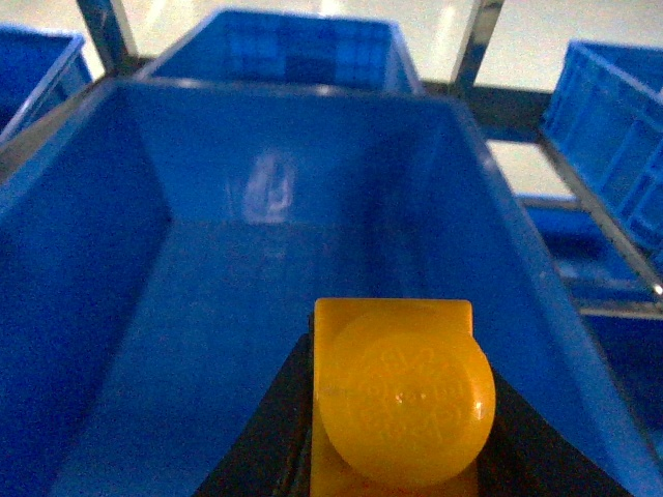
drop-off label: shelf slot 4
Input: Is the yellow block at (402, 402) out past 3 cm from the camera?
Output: Yes.
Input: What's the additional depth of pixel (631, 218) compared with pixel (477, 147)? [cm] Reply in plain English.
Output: Pixel (631, 218) is farther by 21.6 cm.
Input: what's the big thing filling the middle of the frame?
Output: a blue plastic bin
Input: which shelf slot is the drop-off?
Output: The drop-off is shelf slot 4.
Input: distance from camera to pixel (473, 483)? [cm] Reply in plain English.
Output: The depth is 7.5 cm.
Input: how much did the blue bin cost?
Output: Can't tell the bin's price from a photo.
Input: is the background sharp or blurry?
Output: The background is blurry.
